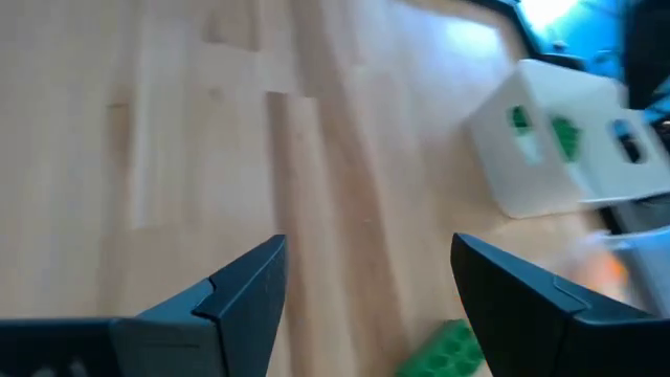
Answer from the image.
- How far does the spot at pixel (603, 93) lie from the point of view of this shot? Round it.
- 43 cm, roughly.
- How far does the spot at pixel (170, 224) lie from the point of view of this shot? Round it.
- 20 cm, roughly.
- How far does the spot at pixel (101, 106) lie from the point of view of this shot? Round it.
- 21 cm, roughly.
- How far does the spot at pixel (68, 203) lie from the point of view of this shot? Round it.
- 18 cm, roughly.
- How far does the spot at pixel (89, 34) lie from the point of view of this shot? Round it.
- 23 cm, roughly.
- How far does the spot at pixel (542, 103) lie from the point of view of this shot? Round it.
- 41 cm, roughly.
